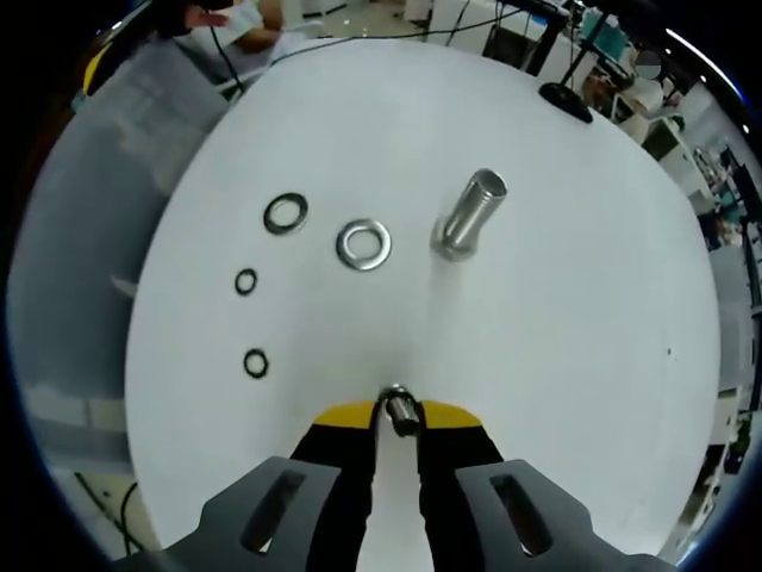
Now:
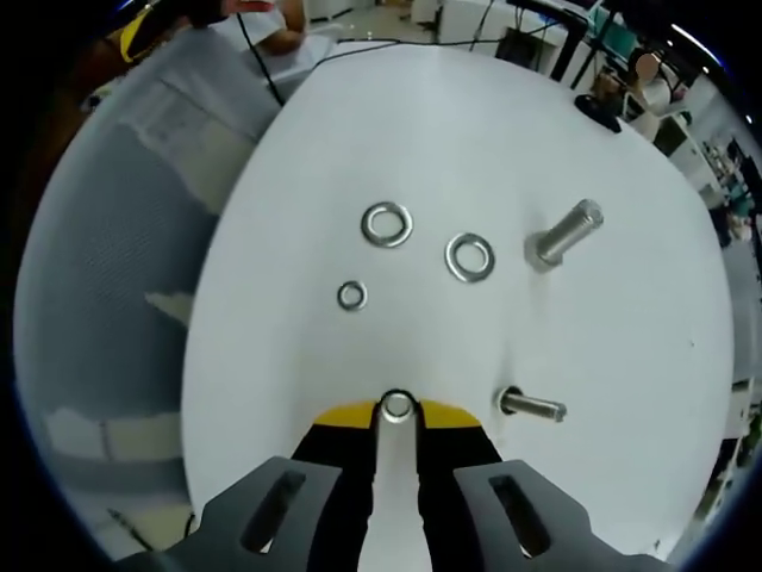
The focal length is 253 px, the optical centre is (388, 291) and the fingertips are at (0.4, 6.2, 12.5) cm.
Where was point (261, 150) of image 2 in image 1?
[204, 150]
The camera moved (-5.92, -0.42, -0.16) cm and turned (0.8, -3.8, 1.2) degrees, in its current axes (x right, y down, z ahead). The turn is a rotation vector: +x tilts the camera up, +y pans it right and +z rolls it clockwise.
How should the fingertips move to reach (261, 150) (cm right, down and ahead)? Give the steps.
Same point in image 1: (204, 150)
Lens distortion: too large to triangulate
Depth by eye ≈ 19.6 cm
Right of the camera ≈ -12.4 cm
Down from the camera ≈ -13.7 cm
From the fingertips = (right, down, depth) - fingertips = (-12.4, -13.7, 19.6) - (0.4, 6.2, 12.5) = (-12.8, -19.9, 7.1) cm
Is that point where the fingertips would close? no
